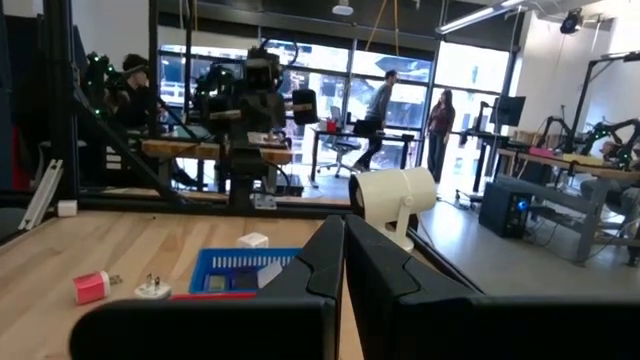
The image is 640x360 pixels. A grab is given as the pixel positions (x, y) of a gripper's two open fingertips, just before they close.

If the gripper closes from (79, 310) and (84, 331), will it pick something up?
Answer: No

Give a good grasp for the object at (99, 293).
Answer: [[62, 308], [115, 281]]

